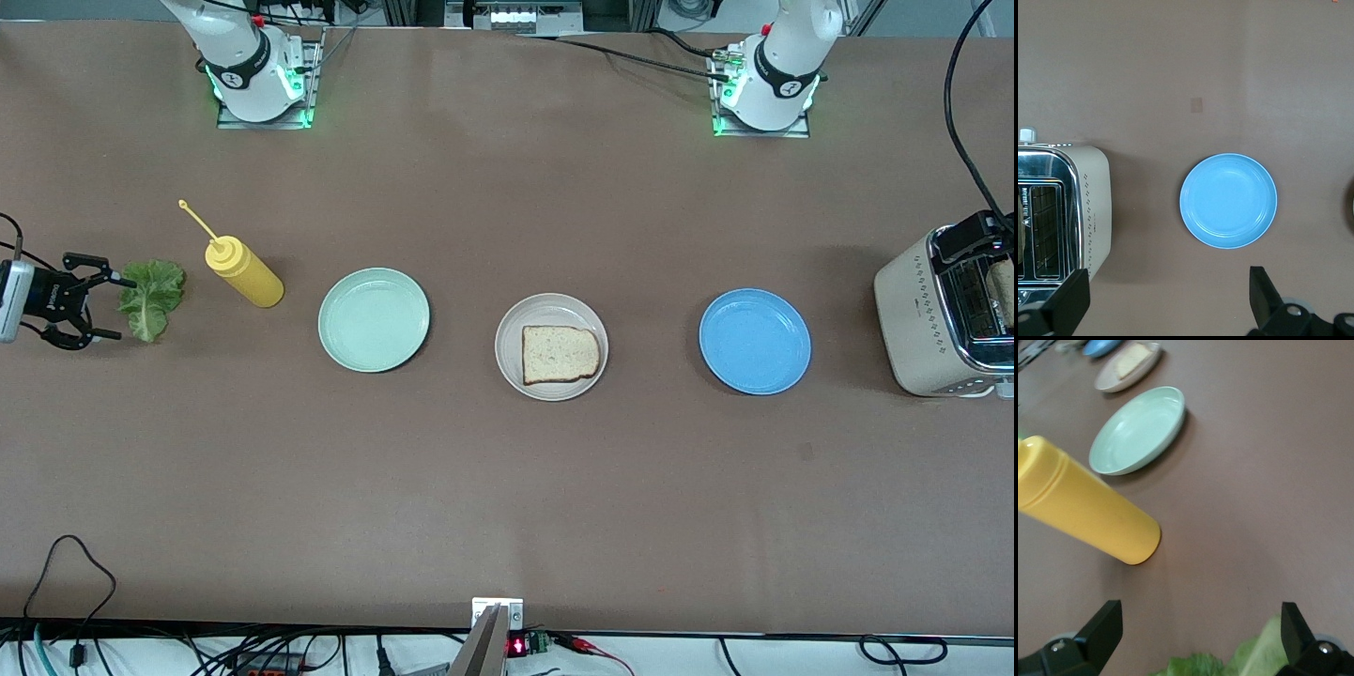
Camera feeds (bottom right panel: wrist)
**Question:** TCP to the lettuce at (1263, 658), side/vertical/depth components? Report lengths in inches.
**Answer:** Right by 1.6 inches; down by 1.9 inches; forward by 0.8 inches.

